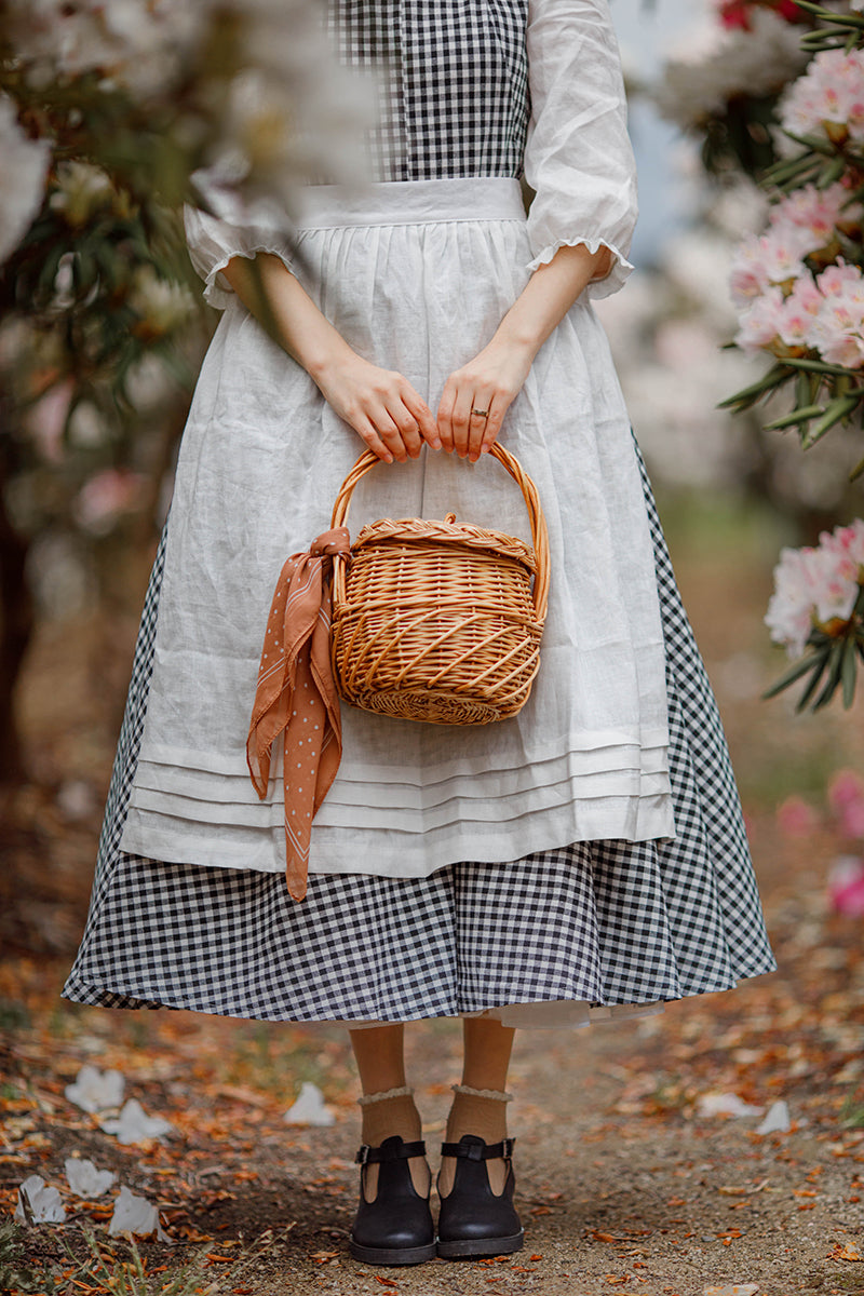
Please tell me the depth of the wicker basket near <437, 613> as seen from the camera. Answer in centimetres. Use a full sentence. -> The wicker basket near <437, 613> lies at roughly 170.3cm from the camera.
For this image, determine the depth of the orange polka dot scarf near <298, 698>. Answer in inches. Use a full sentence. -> The estimated depth of the orange polka dot scarf near <298, 698> from the camera is 71.2in.
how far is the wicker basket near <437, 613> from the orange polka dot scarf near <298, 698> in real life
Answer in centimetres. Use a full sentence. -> The straight-line distance between the orange polka dot scarf near <298, 698> and the wicker basket near <437, 613> is 18.2cm.
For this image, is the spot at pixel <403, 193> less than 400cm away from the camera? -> Yes
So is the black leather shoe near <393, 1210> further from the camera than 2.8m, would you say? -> No
